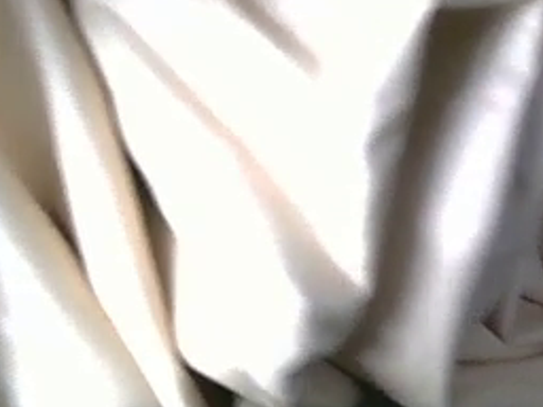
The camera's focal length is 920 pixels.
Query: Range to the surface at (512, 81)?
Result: 72 mm
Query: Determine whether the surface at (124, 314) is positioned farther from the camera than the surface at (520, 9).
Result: yep
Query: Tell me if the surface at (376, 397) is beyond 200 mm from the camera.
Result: nope
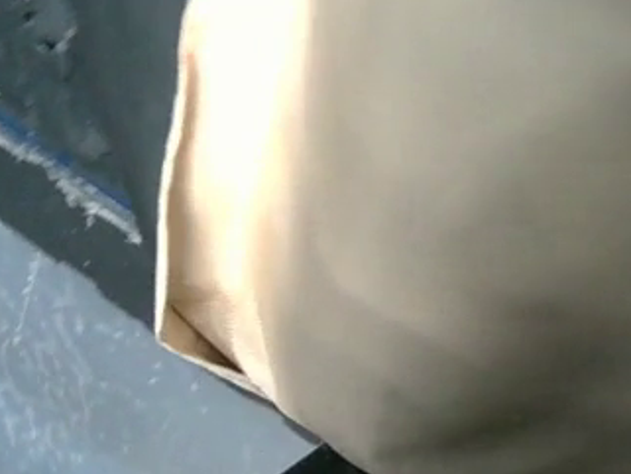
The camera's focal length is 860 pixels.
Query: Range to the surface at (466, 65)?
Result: 114 mm
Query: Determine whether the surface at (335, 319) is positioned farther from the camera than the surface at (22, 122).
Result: nope
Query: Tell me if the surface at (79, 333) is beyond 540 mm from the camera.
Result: nope
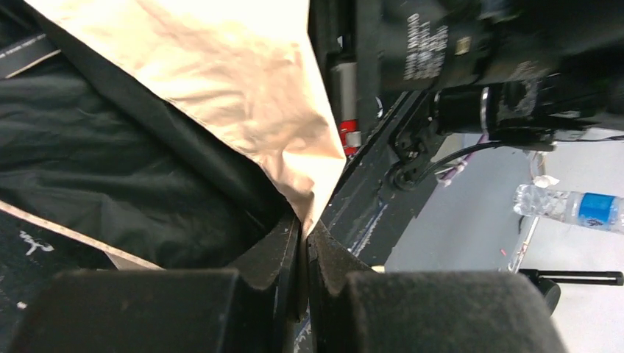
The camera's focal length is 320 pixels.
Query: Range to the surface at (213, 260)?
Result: 209 mm
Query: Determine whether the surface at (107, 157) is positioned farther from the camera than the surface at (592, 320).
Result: nope
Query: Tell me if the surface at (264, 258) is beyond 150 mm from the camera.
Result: nope
